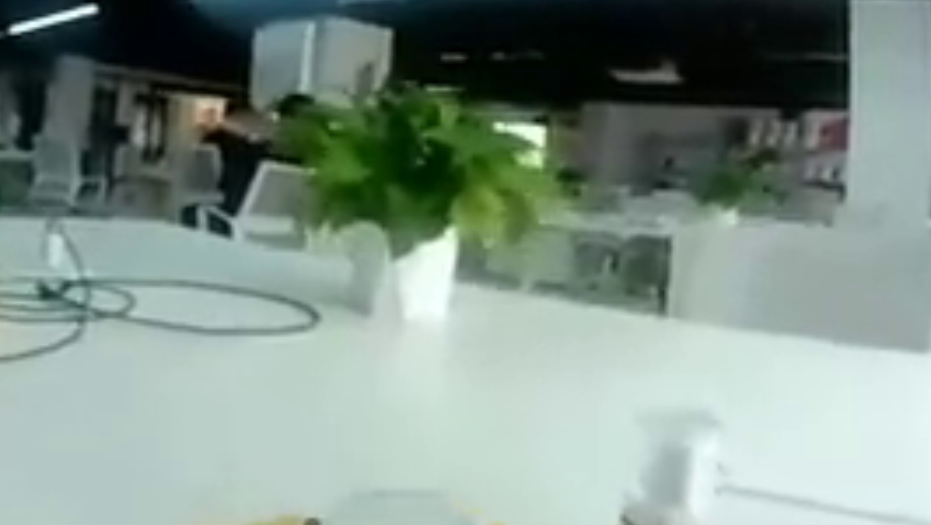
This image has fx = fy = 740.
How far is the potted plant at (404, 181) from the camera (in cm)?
93.5
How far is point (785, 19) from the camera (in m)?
4.793
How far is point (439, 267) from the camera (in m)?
0.989
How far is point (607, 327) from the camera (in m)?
1.038
